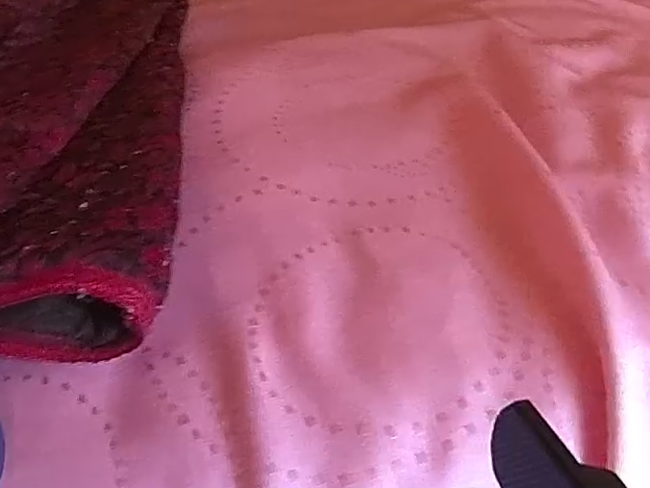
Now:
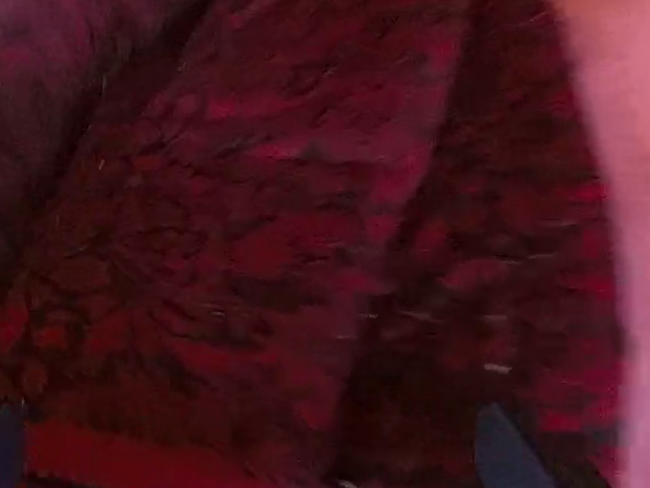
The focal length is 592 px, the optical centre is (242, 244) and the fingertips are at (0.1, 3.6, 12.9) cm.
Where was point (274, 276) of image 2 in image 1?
out of view
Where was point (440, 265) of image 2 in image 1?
[68, 179]
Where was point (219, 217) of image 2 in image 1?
out of view
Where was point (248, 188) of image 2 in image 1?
out of view
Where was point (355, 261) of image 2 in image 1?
[11, 161]
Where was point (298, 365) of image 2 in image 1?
out of view
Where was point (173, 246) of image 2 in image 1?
out of view
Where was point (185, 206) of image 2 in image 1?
out of view
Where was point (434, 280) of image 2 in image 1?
[63, 185]
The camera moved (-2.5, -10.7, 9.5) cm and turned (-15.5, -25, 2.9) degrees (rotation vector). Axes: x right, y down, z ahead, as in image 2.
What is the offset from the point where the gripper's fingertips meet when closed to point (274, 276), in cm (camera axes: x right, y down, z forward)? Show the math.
Match in image 1: out of view, so can't triangulate
Depth ≈ 15.7 cm
Right of the camera = (x − centre x) × depth ÷ focal length = (274 − 242) × 15.7 ÷ 592 = 0.8 cm
Down from the camera = (y − centre y) × depth ÷ focal length = (276 − 244) × 15.7 ÷ 592 = 0.8 cm
Offset = (right, down, depth) − fingertips = (0.8, 0.8, 15.7) − (0.1, 3.6, 12.9) = (0.7, -2.8, 2.8) cm
Between the fingers? no
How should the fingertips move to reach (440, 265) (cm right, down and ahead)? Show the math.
Match in image 1: (68, 179)
Lens distortion: small
Corrected for the turn = (68, 179) rotated by (15.5, 25, -2.9) degrees = (323, 13)
Parallax in y = 13 − 265 = -252 px
Pixels from centre = 13 − 244 = -231 px
Depth = (focal length × move down − pixels from centre × move ahead) ÷ parallax = (592 × (-10.7) − (-231) × 9.5) ÷ (-252) = (-6334.4 − (-2194.5)) ÷ (-252) = -4139.9 ÷ (-252) = 16.4 cm
Right of the camera ≈ 5.7 cm
Down from the camera ≈ 0.6 cm
Offset = (right, down, depth) − fingertips = (5.7, 0.6, 16.4) − (0.1, 3.6, 12.9) = (5.6, -3.0, 3.5) cm
Between the fingers? no
